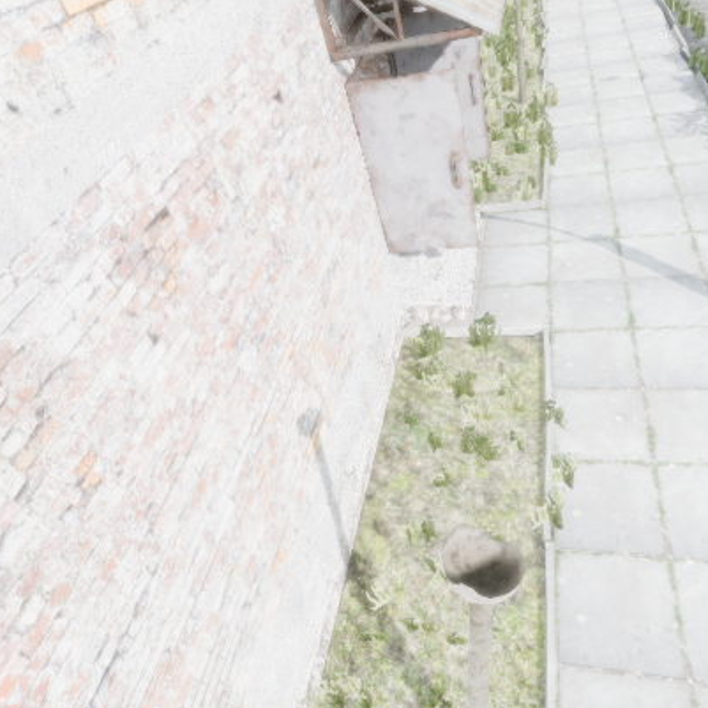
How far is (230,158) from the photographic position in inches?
152

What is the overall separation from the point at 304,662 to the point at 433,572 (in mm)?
1433

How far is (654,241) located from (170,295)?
24.1 feet

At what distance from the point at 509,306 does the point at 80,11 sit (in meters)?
6.29

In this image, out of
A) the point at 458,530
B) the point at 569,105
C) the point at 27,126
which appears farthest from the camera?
the point at 569,105

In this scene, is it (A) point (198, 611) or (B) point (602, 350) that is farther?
(B) point (602, 350)

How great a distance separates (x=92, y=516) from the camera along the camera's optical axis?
273 centimetres

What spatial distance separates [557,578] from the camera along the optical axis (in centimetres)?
513

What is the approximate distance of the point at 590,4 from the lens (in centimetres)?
1597

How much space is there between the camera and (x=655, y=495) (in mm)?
5400

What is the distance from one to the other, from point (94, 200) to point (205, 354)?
114cm

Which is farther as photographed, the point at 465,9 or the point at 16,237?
the point at 465,9

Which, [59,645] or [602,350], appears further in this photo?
[602,350]

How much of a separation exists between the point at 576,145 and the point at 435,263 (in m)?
4.82

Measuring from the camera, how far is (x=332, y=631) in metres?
5.39

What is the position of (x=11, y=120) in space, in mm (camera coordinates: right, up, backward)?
(-1372, 945, -2351)

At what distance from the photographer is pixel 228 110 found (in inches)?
151

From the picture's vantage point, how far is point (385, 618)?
5.32 m

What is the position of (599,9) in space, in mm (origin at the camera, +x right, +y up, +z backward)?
(7072, 9886, -15461)

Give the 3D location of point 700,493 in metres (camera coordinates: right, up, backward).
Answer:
(3.36, -1.34, -5.29)

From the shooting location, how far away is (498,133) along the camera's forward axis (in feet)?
36.9

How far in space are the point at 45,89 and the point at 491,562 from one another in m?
2.73

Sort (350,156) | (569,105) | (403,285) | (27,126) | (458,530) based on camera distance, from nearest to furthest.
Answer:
(458,530), (27,126), (350,156), (403,285), (569,105)
